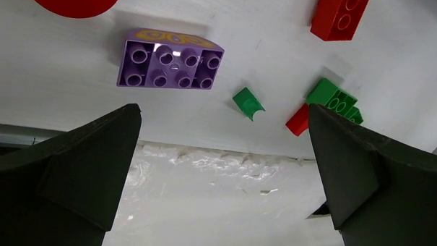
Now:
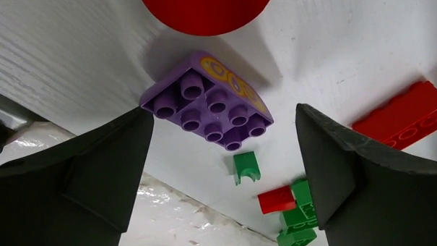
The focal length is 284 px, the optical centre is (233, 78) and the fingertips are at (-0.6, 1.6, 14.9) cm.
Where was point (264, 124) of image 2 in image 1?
[215, 55]
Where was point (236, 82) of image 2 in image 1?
[176, 37]
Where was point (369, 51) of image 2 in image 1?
out of view
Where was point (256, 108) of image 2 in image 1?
[201, 46]
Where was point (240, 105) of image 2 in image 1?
[185, 50]
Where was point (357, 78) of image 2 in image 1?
out of view
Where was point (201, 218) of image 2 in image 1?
[253, 166]
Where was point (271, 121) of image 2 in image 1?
[222, 50]
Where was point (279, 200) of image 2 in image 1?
[302, 118]
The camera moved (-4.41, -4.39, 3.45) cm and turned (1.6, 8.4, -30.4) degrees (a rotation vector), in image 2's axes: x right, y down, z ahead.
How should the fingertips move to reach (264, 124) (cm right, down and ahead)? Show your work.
Match in image 1: (215, 55)
Lens distortion: small
Without the rotation = (215, 55) rotated by (-1.6, -8.4, 30.4) degrees = (187, 45)
Disparity in y = 45 - 124 = -79 px
Pixels from centre = 45 - 78 = -33 px
Depth = (focal length * move down - pixels from centre * move ahead) / disparity = (284 * (-4.39) - (-33) * 3.45) / (-79) = (-1246.76 - (-113.85)) / (-79) = -1132.91 / (-79) = 14.3 cm
Right of the camera = (x - centre x) * depth / focal length = (264 - 233) * 14.3 / 284 = 1.6 cm
Down from the camera = (y - centre y) * depth / focal length = (124 - 78) * 14.3 / 284 = 2.3 cm
From the fingertips = (right, down, depth) - fingertips = (1.6, 2.3, 14.3) - (-0.6, 1.6, 14.9) = (2.2, 0.7, -0.6) cm
Between the fingers? maybe
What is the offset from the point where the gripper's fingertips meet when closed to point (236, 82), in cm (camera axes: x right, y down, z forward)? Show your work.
Match in image 1: (176, 37)
Lens distortion: small
Without the rotation = (176, 37) rotated by (-1.6, -8.4, 30.4) degrees = (161, 9)
Disparity in x = 161 - 236 = -75 px
Pixels from centre = 161 - 233 = -72 px
Depth = (focal length * move right - pixels from centre * move ahead) / disparity = (284 * (-4.41) - (-72) * 3.45) / (-75) = (-1252.44 - (-248.4)) / (-75) = -1004.04 / (-75) = 13.4 cm
Right of the camera = (x - centre x) * depth / focal length = (236 - 233) * 13.4 / 284 = 0.1 cm
Down from the camera = (y - centre y) * depth / focal length = (82 - 78) * 13.4 / 284 = 0.2 cm
From the fingertips = (right, down, depth) - fingertips = (0.1, 0.2, 13.4) - (-0.6, 1.6, 14.9) = (0.7, -1.4, -1.5) cm
Between the fingers? no
